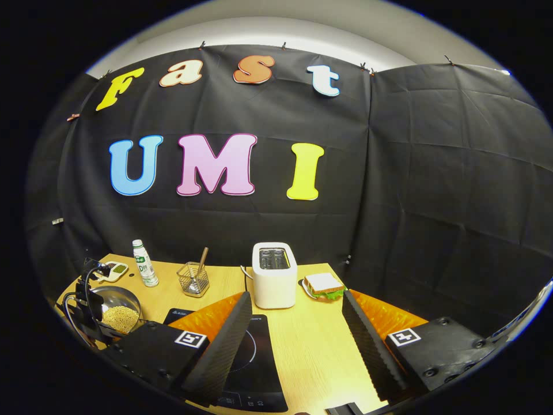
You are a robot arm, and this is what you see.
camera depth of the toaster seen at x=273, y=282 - 18 inches
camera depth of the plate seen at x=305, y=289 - 22 inches
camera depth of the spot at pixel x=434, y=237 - 24 inches
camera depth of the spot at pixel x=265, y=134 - 35 inches
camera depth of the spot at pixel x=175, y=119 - 30 inches
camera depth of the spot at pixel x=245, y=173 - 36 inches
